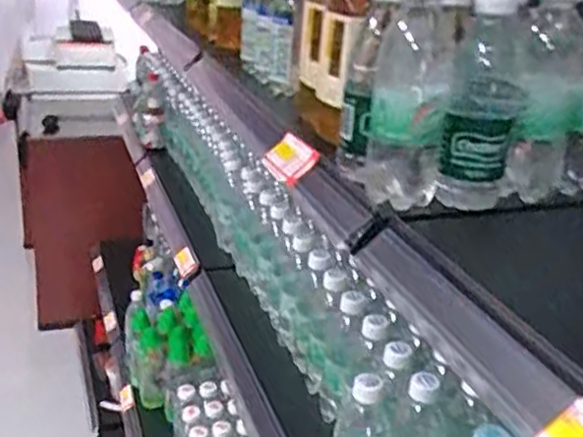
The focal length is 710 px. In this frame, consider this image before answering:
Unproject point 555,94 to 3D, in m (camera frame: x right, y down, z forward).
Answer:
(0.216, -0.101, 0.595)

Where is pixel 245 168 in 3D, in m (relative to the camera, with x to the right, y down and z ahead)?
(-0.081, -0.087, 1.245)

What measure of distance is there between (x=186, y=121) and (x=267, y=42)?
748 millimetres

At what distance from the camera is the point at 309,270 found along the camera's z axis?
0.997 metres

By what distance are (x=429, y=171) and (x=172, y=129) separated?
1.244m

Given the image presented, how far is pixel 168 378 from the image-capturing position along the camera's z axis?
172.1 centimetres

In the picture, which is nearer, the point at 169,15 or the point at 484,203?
the point at 484,203

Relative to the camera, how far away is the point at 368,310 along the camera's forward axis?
0.851m

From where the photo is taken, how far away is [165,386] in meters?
1.724

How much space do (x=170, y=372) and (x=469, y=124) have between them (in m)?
1.298

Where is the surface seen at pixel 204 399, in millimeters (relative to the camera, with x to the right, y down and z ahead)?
(-189, 394, 1543)

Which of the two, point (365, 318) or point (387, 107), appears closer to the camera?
point (387, 107)

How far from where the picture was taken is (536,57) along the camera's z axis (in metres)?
0.587

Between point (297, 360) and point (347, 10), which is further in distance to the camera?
point (297, 360)

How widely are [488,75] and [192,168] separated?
1044 millimetres

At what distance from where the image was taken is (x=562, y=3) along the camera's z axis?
597 mm

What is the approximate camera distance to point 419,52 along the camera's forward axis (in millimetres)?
567

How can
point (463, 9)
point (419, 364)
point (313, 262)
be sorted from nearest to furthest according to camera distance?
point (463, 9)
point (419, 364)
point (313, 262)

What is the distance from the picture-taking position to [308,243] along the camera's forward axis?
1011 millimetres

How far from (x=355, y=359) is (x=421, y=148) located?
357 mm

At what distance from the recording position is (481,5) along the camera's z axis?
22.42 inches

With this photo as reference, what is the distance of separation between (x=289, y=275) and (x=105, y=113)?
1947mm

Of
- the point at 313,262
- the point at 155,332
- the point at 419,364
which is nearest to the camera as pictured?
the point at 419,364
